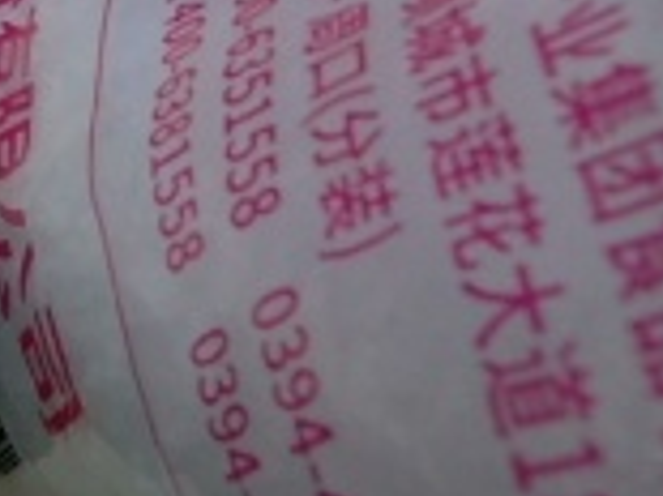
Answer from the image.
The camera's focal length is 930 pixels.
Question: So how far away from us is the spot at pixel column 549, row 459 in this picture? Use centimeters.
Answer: Its depth is about 4.7 centimeters.

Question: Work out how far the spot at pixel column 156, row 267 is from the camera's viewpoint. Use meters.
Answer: It's 0.060 meters away.

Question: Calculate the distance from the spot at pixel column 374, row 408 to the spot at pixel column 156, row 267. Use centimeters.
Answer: It's about 1.8 centimeters.

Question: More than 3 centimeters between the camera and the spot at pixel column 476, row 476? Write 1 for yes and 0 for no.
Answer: 1

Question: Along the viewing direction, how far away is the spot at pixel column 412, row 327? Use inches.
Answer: Roughly 2.0 inches from the viewpoint.

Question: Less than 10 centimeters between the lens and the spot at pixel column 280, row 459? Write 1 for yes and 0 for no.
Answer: 1

